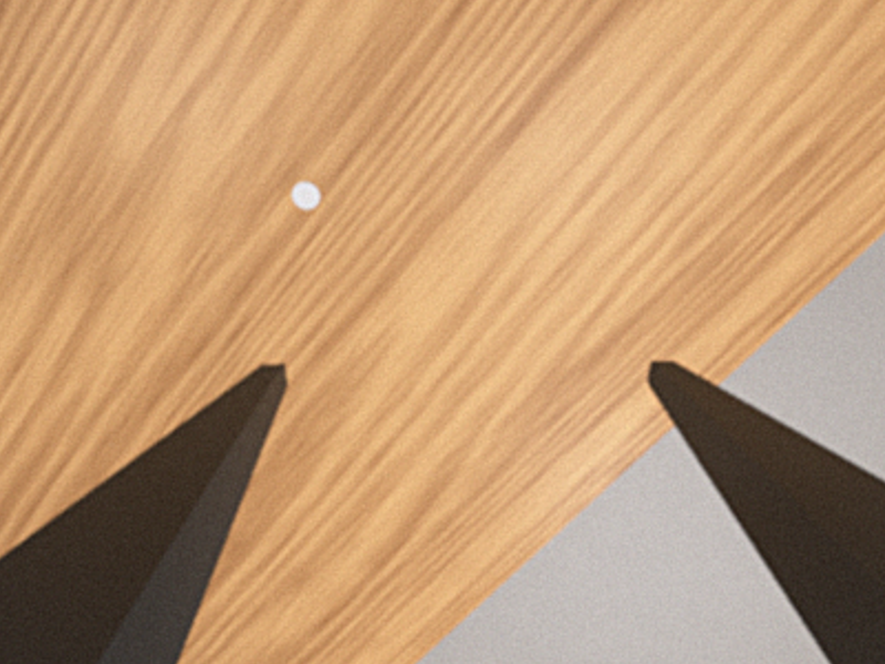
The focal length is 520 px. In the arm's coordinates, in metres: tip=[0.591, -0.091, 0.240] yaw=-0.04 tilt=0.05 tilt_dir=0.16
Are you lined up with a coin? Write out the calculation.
Coin: pixel (306, 195)
Going straight down, the gripper lands at: (421, 183)
Error right in the image ≈ -0.083 m
Error up in the image ≈ -0.008 m
Image right, in the arm's axes = (cos(yaw), sin(yaw)) = (cos(-0.04), sin(-0.04)) = (0.999, -0.040)
Image up, in the arm's axes = (-sin(yaw), cos(yaw)) = (0.040, 0.999)
Move = error right * image right + error up * image up = -0.083 * (0.999, -0.040) + (-0.008) * (0.040, 0.999) = (-0.083, -0.005) m
Target = tip + move = (0.591, -0.091) + (-0.083, -0.005) = (0.508, -0.096) m
Distance to move = sqrt((-0.083)^2 + (-0.005)^2) = 0.083 m
Lined up (within 0.02 m)? 0.083 >= 0.02, so no
